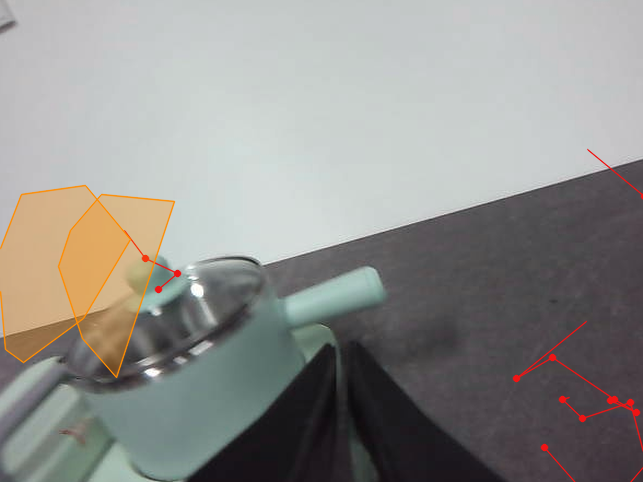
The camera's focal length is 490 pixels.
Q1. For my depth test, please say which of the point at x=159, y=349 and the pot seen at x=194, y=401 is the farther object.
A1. The point at x=159, y=349.

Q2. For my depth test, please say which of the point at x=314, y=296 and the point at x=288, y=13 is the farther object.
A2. The point at x=288, y=13.

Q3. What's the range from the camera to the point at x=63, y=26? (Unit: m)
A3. 0.729 m.

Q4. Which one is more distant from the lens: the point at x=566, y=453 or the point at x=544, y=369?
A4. The point at x=544, y=369.

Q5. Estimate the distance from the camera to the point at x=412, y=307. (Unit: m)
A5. 0.541 m.

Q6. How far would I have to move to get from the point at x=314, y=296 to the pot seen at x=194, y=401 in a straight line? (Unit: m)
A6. 0.113 m.

